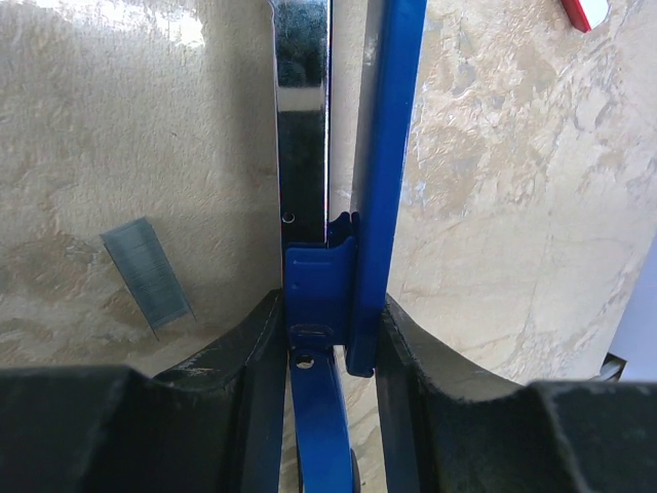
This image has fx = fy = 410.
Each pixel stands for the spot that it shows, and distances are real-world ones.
Based on this photo, what's the distance between the spot at (x=277, y=417) and the spot at (x=165, y=165)?
Answer:
about 78 mm
Please tell me the depth of the spot at (x=277, y=417) as seen from the camera.
Answer:
about 114 mm
the depth at the spot at (x=76, y=182)?
Answer:
about 102 mm
i need the depth for the spot at (x=296, y=256)
Answer:
about 114 mm
Tell me the distance from the viewpoint to the spot at (x=589, y=357).
Answer:
about 423 mm
